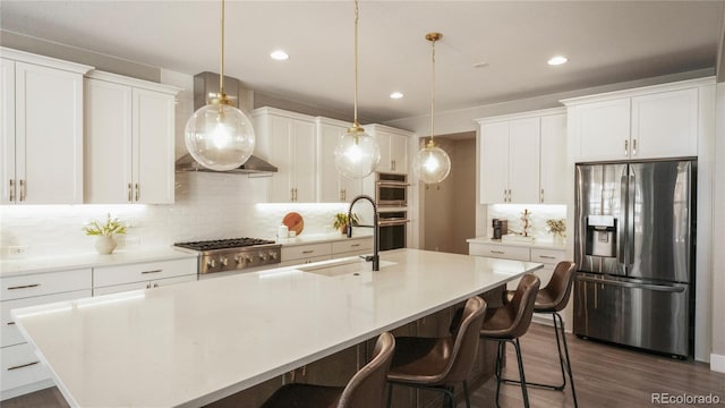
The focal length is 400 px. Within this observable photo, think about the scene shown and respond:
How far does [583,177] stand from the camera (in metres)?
3.97

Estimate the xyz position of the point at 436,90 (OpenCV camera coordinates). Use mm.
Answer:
(869, -1333, 4648)

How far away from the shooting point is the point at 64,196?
3055 millimetres

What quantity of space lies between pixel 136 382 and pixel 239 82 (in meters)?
3.78

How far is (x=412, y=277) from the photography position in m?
2.46

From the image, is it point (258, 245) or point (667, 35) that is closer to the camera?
point (667, 35)

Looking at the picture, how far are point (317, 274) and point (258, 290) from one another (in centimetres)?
50

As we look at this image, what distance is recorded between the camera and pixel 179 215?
158 inches

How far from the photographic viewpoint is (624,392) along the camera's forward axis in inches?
113

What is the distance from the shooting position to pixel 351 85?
177 inches

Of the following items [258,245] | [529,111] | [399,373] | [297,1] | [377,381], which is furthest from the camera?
[529,111]

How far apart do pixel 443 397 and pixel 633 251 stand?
2.42m

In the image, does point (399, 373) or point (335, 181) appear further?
point (335, 181)

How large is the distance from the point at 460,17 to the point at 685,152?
2470 millimetres

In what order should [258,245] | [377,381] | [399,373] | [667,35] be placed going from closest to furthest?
[377,381] → [399,373] → [667,35] → [258,245]

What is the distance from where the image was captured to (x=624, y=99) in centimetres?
385

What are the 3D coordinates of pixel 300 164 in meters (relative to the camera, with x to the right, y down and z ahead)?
(-0.75, -0.47, 4.82)

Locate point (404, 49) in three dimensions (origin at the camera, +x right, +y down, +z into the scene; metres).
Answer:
(0.36, -1.32, 3.38)

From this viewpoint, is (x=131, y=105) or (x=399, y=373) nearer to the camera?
(x=399, y=373)

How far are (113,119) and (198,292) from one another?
2.19 m

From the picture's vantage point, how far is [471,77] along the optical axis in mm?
4156

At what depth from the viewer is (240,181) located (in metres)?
4.55

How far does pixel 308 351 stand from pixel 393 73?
3349 mm
